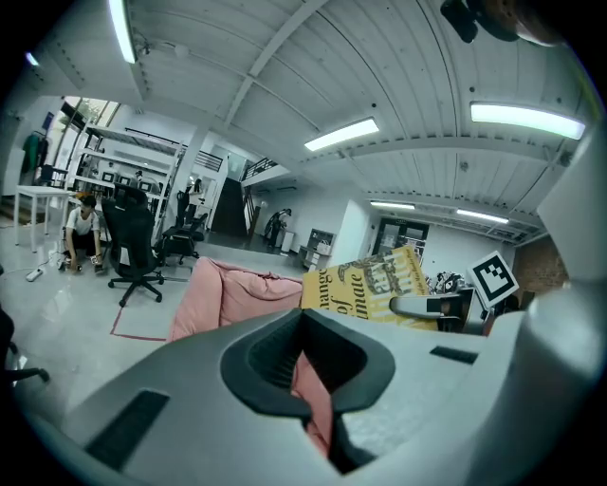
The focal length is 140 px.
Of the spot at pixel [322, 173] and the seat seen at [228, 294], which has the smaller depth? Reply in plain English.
Pretty sure it's the seat seen at [228, 294].
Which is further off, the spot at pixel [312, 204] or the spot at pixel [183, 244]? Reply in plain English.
I think the spot at pixel [312, 204].
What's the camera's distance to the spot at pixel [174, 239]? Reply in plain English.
About 151 cm from the camera.
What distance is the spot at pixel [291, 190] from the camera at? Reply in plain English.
516 cm, roughly.
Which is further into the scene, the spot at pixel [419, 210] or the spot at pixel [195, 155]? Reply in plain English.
The spot at pixel [419, 210], it's more distant.
